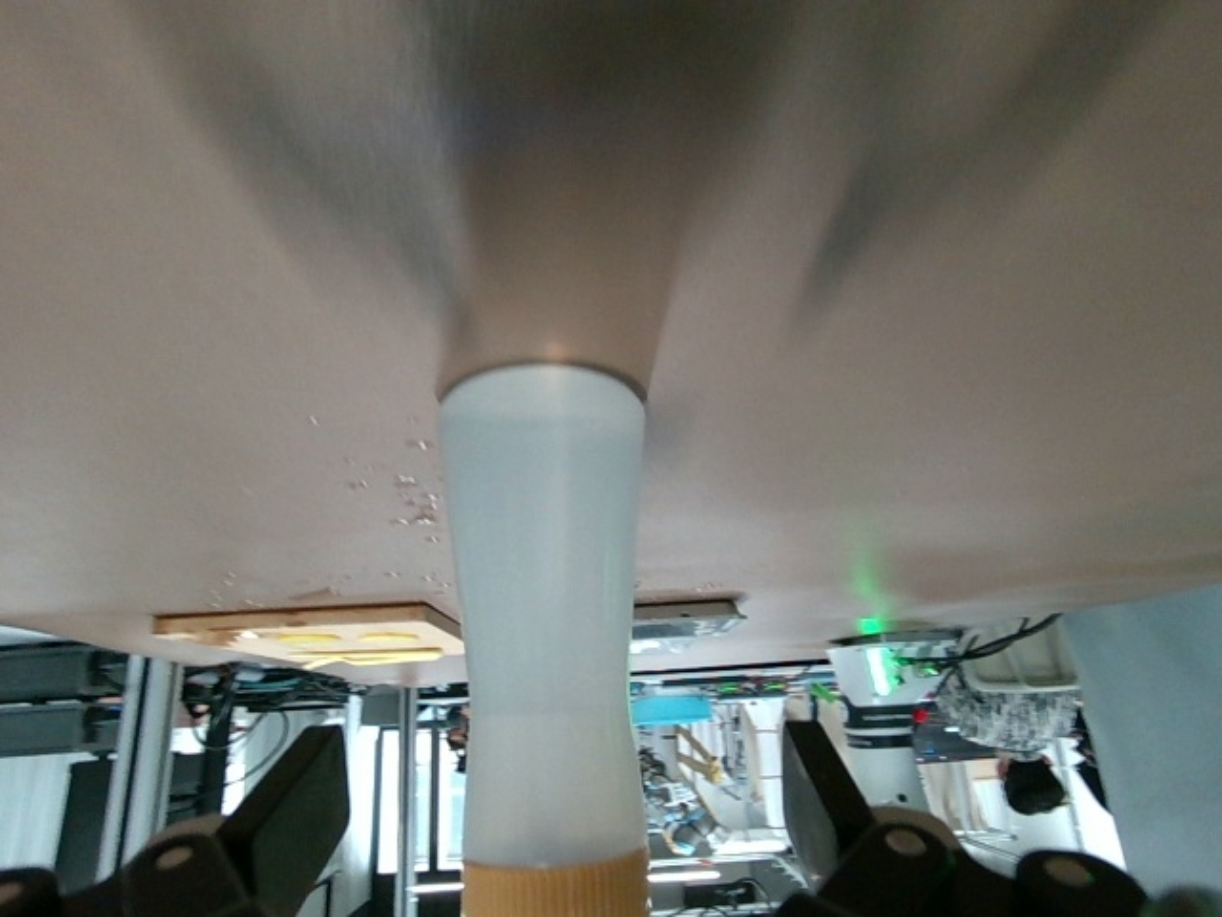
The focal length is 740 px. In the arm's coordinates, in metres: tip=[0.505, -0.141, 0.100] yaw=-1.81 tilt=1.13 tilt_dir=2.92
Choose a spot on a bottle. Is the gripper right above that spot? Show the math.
Bottle: pixel (543, 612)
Spot straight below the gripper: (559, 306)
Error right in the image ≈ -0.007 m
Error up in the image ≈ -0.037 m
Image right, in the arm's axes = (cos(yaw), sin(yaw)) = (cos(-1.81), sin(-1.81)) = (-0.237, -0.972)
Image up, in the arm's axes = (-sin(yaw), cos(yaw)) = (0.972, -0.237)
Move = error right · image right + error up · image up = -0.007 · (-0.237, -0.972) + (-0.037) · (0.972, -0.237) = (-0.034, 0.016) m
Target = tip + move = (0.505, -0.141) + (-0.034, 0.016) = (0.471, -0.125) m
Length of the move = √((-0.034)² + 0.016²) = 0.038 m
Lined up (within 0.02 m)? 0.038 ≥ 0.02, so no
